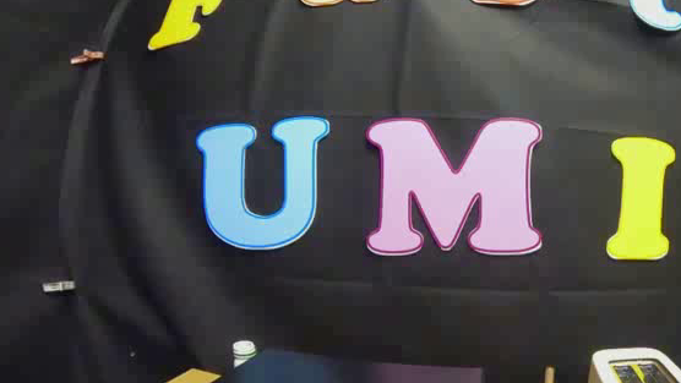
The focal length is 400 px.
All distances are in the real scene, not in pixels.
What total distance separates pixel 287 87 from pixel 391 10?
0.311 metres

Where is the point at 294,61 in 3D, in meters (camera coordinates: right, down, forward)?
(-0.129, -0.344, 0.906)

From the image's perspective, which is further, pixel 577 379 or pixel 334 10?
pixel 334 10

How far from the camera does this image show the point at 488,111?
78.4 cm

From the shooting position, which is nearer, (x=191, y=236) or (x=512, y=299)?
(x=512, y=299)

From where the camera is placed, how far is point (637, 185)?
26.98 inches

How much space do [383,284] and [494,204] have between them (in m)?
0.296

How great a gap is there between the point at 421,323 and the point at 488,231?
262 millimetres

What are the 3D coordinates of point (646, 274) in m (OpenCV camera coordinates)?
(0.645, 0.201, 0.660)

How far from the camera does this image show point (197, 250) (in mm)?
934

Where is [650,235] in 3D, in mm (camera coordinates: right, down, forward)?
(656, 98, 667)

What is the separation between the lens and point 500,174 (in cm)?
76.5

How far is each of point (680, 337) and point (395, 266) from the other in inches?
27.95

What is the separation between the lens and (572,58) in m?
0.748

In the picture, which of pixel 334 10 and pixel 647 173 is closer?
pixel 647 173

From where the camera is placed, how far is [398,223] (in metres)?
0.811

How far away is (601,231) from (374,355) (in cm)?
58.4

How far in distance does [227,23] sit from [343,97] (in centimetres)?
45.3

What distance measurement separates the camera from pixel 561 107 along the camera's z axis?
29.29 inches

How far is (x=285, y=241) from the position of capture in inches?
34.37

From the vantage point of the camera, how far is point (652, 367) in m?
0.377
